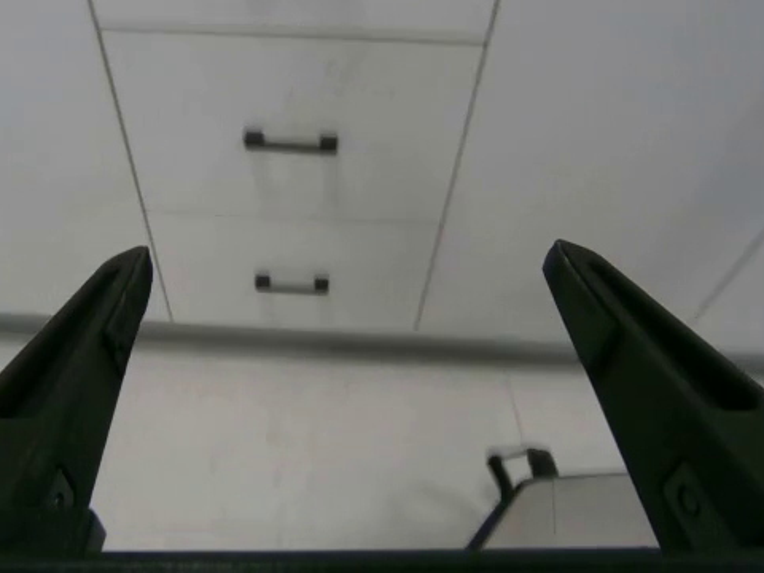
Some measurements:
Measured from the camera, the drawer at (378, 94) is 533 millimeters away.
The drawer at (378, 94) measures 204 millimeters across.
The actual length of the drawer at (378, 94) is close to 366 millimeters.
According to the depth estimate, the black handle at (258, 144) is 567 millimeters from the camera.
